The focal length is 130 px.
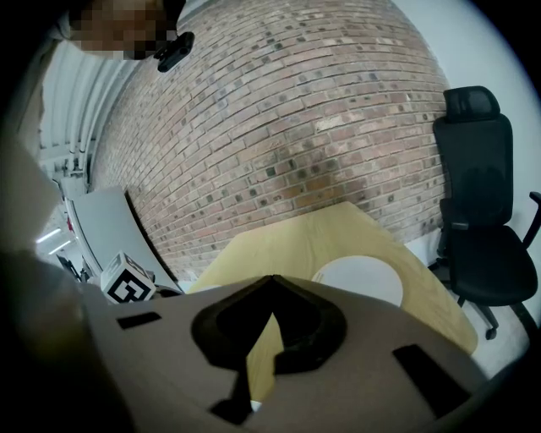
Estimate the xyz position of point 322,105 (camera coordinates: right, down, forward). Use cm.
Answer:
(21.6, -45.7, 43.0)

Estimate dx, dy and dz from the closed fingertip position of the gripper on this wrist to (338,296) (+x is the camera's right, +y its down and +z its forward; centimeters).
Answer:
(4.9, 0.0, -4.1)

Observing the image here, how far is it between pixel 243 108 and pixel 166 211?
863 mm

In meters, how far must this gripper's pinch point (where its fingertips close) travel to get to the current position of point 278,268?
0.23

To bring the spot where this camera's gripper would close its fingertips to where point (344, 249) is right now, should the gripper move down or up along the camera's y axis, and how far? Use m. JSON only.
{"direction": "down", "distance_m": 0.039}

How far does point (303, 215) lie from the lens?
0.60 meters

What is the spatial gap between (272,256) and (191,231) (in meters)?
0.71

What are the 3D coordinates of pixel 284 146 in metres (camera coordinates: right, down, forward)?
(0.054, -0.288, 0.525)

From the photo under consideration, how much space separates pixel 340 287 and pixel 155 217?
127.7cm

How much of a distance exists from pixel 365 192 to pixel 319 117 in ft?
1.30

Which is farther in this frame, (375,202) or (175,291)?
(375,202)

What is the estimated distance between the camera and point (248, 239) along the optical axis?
576 mm

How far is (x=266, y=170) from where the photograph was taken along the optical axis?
57.6 cm

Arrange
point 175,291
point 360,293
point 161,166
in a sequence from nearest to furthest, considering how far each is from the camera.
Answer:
1. point 360,293
2. point 175,291
3. point 161,166

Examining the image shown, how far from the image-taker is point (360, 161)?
1.581 feet

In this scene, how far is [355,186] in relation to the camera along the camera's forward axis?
0.52 m

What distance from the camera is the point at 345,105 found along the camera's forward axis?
1.341ft

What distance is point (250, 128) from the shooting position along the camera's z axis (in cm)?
51.8

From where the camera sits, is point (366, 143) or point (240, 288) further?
point (366, 143)

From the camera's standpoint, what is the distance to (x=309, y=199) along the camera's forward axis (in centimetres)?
58.6

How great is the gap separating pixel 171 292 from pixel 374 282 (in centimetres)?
40.5

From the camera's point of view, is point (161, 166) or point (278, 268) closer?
point (278, 268)

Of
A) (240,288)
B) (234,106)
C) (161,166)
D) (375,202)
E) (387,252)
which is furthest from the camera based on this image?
(161,166)

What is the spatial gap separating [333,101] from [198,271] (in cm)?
145.2

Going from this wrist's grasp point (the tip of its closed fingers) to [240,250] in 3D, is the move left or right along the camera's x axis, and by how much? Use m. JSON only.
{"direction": "left", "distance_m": 0.121}

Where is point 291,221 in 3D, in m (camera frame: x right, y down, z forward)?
(0.090, 0.044, 0.591)

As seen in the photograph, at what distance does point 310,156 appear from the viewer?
1.702ft
